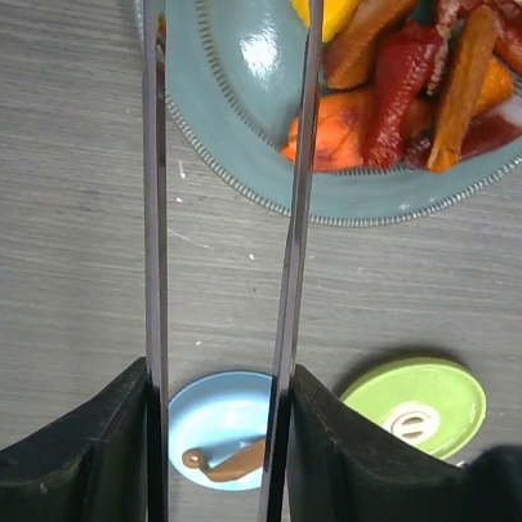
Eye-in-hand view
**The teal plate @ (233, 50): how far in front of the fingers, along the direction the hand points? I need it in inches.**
6.2 in

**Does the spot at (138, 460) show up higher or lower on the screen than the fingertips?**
lower

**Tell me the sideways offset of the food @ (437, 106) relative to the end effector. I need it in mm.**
right 101 mm

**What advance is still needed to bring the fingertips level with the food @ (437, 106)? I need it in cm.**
14.1 cm

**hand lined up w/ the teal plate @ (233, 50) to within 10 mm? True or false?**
false

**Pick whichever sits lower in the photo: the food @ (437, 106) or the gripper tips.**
the gripper tips

